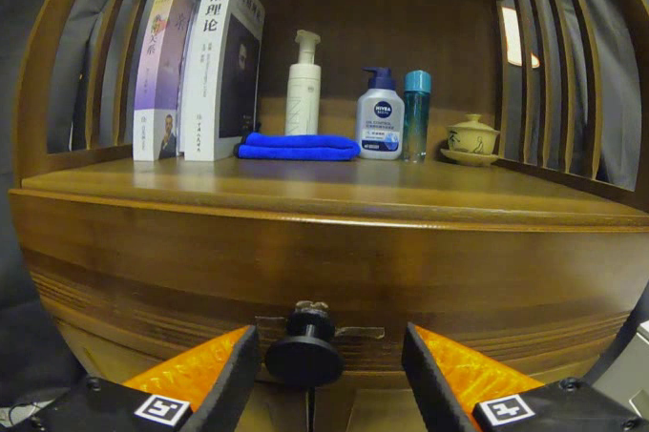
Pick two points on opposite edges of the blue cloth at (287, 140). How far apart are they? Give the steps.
Actual span ≈ 12.3 cm
Edges: (245, 139), (355, 142)
Span in pixels = √((355 - 245)² + (142 - 139)²) = 110 px
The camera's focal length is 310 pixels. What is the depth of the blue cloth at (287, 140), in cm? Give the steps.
Distance from the camera = focal length × actual span / span in pixels = 310 × 12.3 / 110 = 34.7 cm
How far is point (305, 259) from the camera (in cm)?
16.4
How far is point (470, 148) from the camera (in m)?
0.40
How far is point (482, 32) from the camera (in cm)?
42.5
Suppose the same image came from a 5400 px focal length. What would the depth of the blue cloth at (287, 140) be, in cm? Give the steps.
Distance from the camera = focal length × actual span / span in pixels = 5400 × 12.3 / 110 = 603.8 cm
